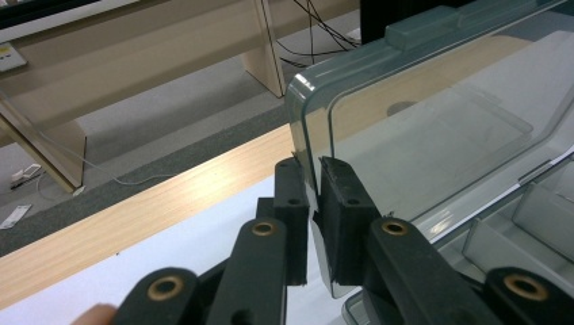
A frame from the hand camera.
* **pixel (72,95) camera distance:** 128.8 cm
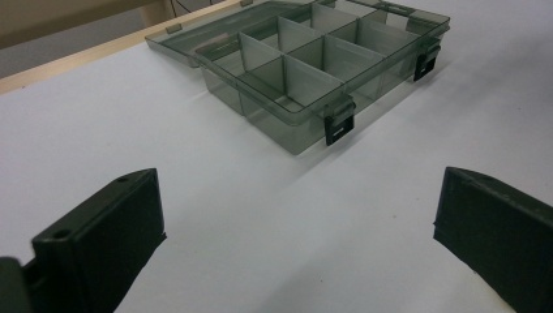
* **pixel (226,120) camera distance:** 24.8 cm
